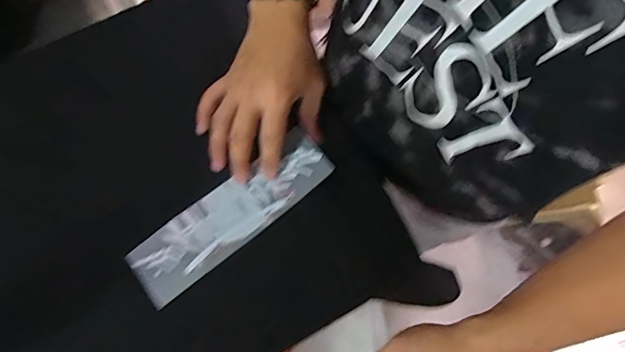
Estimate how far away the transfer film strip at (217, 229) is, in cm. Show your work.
Edges: (140, 284), (317, 148)
True span ≈ 21.9 cm
Span in pixels = √((317 − 140)² + (284 − 148)²) = 223 px
Focal length ≈ 400 px
Distance = focal length × true span / span in pixels = 400 × 21.9 / 223 = 39.3 cm
